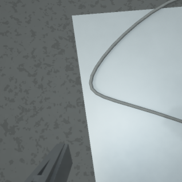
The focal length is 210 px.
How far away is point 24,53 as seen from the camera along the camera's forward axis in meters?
0.219

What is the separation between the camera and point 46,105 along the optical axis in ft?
0.669

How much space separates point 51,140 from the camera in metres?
0.195

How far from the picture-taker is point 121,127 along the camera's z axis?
0.634 ft

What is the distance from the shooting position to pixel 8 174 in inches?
7.51

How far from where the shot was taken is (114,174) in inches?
7.20

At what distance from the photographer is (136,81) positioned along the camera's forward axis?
0.668ft

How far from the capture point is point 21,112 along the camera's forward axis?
20.4 centimetres

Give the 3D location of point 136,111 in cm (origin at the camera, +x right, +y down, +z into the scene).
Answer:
(4.4, 2.0, 19.6)

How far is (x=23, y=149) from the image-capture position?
0.195 metres
